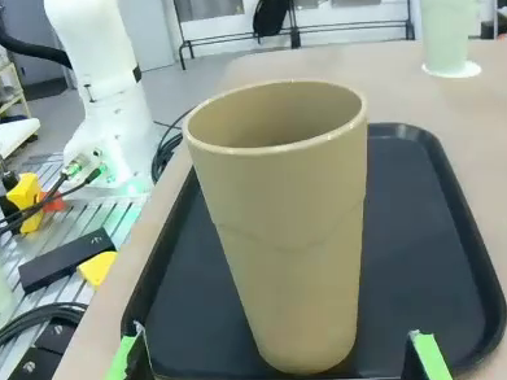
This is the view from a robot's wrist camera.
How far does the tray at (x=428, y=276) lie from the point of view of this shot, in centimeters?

roughly 33.0 centimeters

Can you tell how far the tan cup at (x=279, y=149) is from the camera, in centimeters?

roughly 18.1 centimeters

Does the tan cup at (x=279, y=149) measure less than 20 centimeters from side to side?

yes

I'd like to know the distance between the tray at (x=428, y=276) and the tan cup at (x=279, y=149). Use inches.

roughly 7.8 inches

